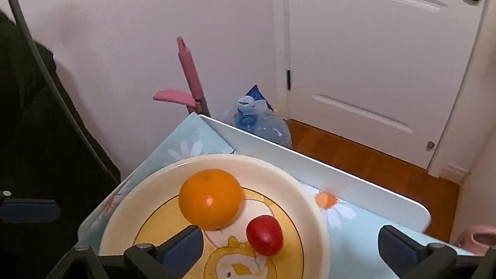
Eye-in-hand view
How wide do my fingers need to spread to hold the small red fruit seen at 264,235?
0.029 metres
